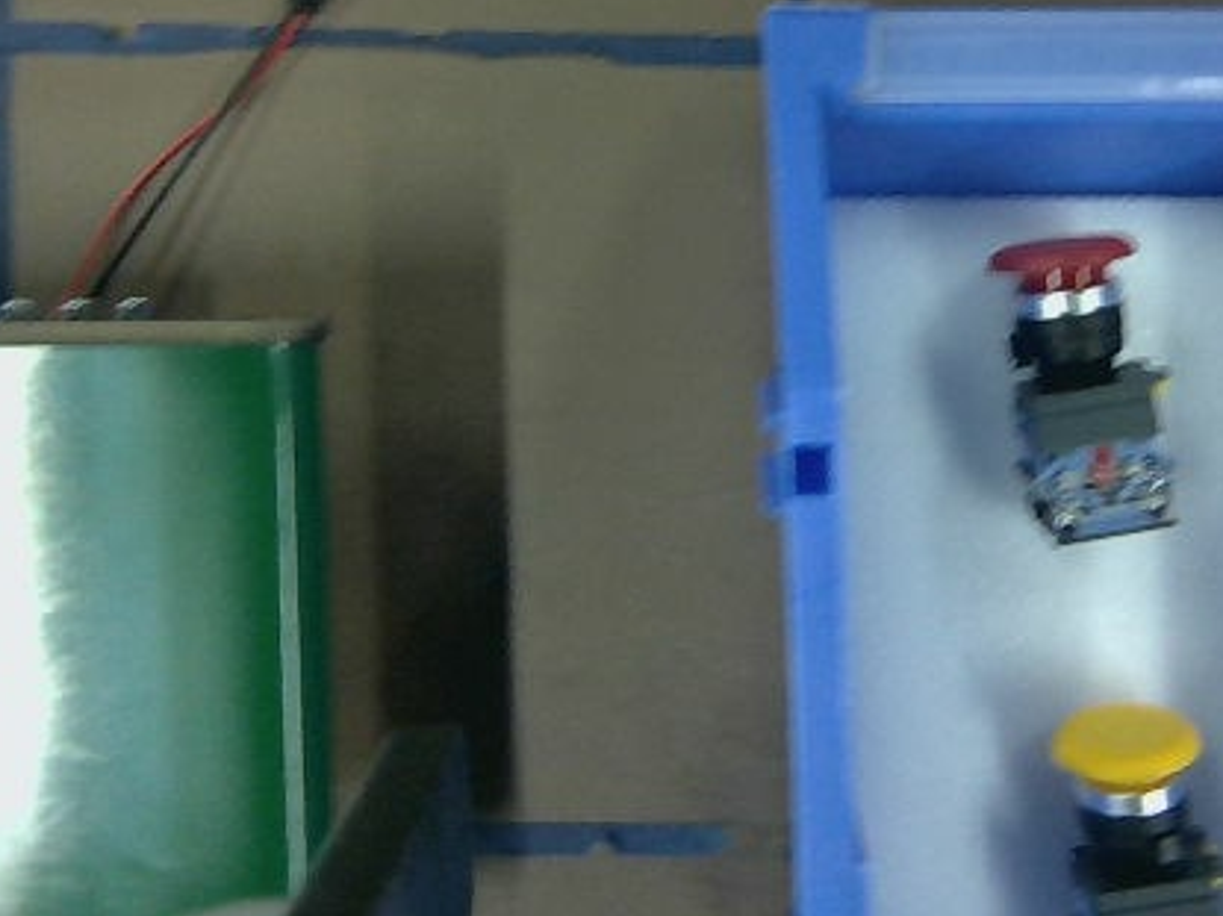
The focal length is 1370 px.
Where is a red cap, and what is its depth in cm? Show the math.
Location: (1047, 266)
Opposite edges: (991, 270), (1115, 260)
Size in pixels = √((1115 − 991)² + (270 − 260)²) = 124 px
Physical size ≈ 3.2 cm
Depth = focal length × physical size ÷ size in pixels = 1370 × 3.2 ÷ 124 = 35.4 cm
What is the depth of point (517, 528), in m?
0.410
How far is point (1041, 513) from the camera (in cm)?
36.1
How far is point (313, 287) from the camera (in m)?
0.407
